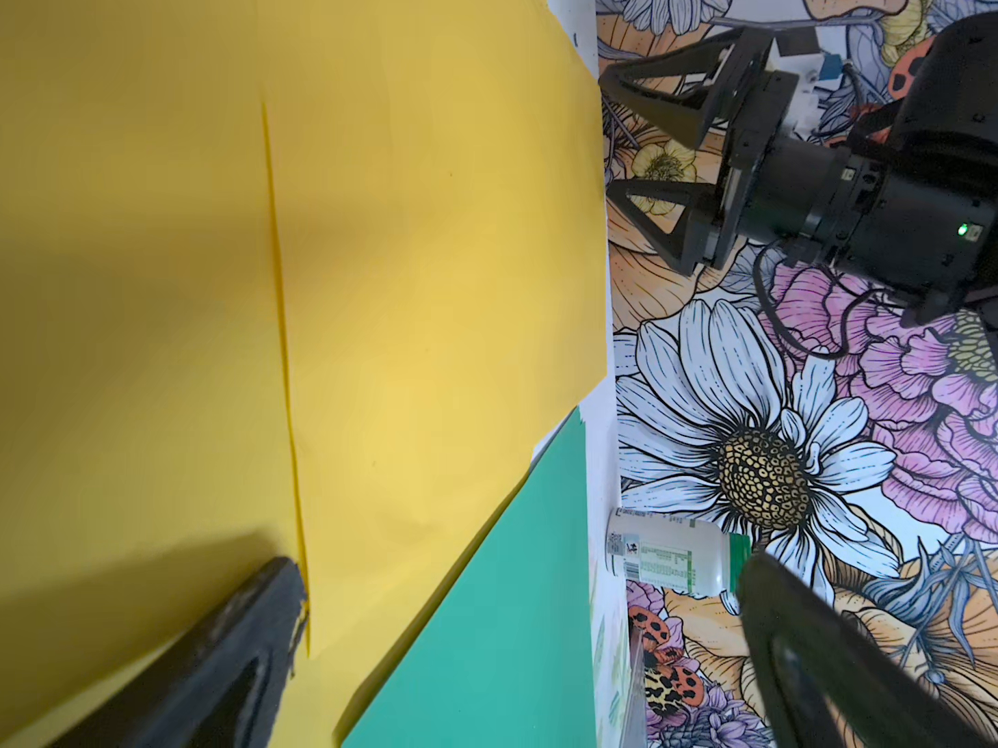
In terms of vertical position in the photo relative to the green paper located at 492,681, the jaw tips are further up.
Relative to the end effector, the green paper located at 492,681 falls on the left.
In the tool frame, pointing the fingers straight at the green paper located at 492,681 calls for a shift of 13 millimeters left and 113 millimeters down.
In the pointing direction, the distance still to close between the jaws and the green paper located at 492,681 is 41 millimeters.
